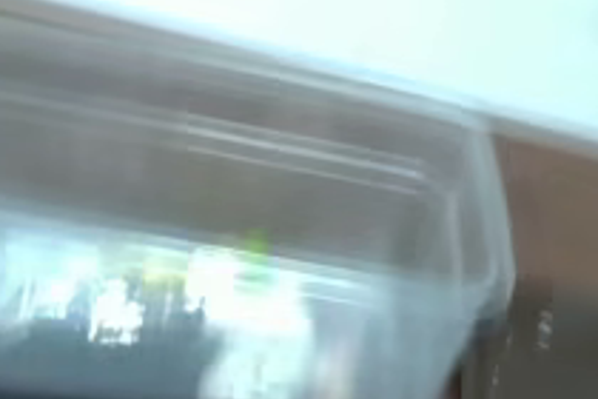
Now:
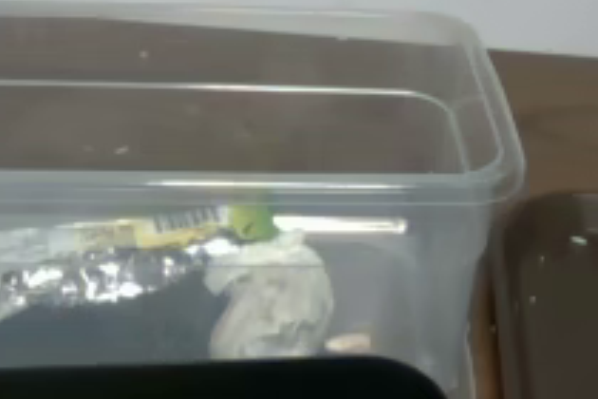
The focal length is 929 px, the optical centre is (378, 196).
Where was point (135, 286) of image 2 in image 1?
[137, 323]
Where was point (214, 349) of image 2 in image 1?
[202, 397]
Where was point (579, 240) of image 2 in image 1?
[547, 328]
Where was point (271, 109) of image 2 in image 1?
[285, 165]
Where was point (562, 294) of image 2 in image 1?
[522, 380]
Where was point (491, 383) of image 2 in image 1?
out of view
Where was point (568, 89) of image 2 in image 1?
[557, 171]
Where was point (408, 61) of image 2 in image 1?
[419, 145]
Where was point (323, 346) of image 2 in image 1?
out of view
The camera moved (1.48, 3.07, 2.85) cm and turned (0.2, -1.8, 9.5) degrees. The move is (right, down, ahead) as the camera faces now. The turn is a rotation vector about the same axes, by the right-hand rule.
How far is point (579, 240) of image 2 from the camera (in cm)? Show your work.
In image 1: (547, 328)
Lens distortion: small
With the camera's turn undone = (547, 328) rotated by (-0.2, 1.8, -9.5) degrees = (597, 300)
Shift in y = 300 - 240 = 60 px
Pixels from centre = 300 - 196 = 104 px
Depth = (focal length * move down - pixels from centre * move ahead) / shift = (929 * 3.07 - 104 * 2.85) / 60 = (2852.03 - 296.4) / 60 = 2555.63 / 60 = 42.6 cm
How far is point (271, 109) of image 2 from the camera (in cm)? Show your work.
In image 1: (285, 165)
Lens distortion: small
With the camera's turn undone = (285, 165) rotated by (-0.2, 1.8, -9.5) degrees = (311, 182)
Shift in y = 182 - 109 = 73 px
Pixels from centre = 182 - 196 = -14 px
Depth = (focal length * move down - pixels from centre * move ahead) / shift = (929 * 3.07 - (-14) * 2.85) / 73 = (2852.03 - (-39.9)) / 73 = 2891.93 / 73 = 39.6 cm
